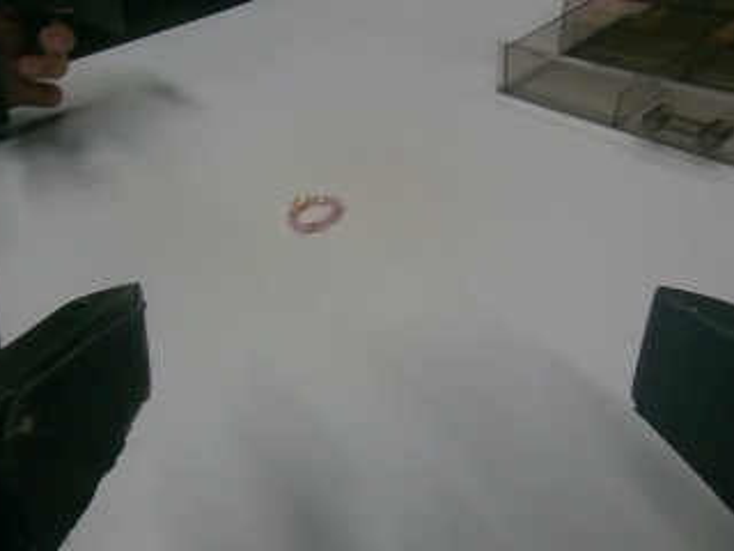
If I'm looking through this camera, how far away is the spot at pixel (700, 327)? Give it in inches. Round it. 3 in
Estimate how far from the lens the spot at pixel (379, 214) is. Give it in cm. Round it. 24 cm
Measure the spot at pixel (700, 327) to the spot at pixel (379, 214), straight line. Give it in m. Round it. 0.17 m
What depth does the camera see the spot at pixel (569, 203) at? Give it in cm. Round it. 23 cm
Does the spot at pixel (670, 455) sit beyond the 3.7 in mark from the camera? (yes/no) yes
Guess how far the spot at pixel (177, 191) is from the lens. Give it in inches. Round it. 11 in
